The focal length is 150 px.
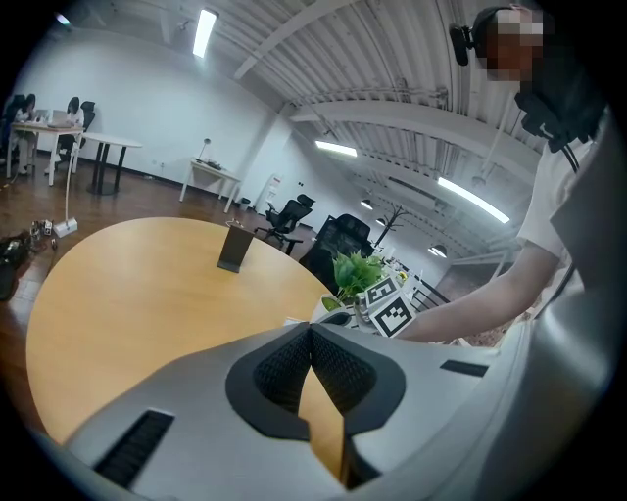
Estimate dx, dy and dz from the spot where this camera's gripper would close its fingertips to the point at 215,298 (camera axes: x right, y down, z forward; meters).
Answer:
(-0.270, 0.095, 0.247)

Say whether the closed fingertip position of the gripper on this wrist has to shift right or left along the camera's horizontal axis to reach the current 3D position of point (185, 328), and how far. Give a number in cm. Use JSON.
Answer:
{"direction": "left", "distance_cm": 28.0}

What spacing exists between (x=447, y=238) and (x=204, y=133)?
722.5 centimetres

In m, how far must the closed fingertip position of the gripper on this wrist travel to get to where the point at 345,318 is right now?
0.201

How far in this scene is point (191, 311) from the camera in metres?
0.284

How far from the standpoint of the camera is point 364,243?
49.68 inches

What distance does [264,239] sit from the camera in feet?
8.944

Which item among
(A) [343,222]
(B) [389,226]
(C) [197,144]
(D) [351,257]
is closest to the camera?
(D) [351,257]

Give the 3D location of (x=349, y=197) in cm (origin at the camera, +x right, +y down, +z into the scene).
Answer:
(144.2, -176.2, 509.4)

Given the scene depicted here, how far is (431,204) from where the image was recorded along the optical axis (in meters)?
3.125

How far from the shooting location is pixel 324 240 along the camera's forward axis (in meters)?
1.380

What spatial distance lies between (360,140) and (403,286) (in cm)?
344.2

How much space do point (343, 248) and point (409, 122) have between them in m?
1.890

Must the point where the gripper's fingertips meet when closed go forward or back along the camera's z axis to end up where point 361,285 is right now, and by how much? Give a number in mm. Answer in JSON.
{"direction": "forward", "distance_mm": 290}

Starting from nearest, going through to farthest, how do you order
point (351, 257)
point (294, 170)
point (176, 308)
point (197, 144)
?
point (176, 308) → point (351, 257) → point (197, 144) → point (294, 170)

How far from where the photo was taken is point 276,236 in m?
2.967

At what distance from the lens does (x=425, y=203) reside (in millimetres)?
3298

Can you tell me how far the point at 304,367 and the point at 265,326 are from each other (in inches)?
13.50

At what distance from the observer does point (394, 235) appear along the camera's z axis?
4.725 meters

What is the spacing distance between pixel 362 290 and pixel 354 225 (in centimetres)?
99.9

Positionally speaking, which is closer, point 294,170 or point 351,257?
point 351,257

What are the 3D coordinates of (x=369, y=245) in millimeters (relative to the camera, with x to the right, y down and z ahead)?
(543, -5, 1268)

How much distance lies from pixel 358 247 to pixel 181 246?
1.235 metres

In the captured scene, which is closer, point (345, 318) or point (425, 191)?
point (345, 318)

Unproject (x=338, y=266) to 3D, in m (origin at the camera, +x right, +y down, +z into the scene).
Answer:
(0.086, 0.062, 0.428)

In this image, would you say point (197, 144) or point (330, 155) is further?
point (330, 155)

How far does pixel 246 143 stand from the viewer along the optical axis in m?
2.953
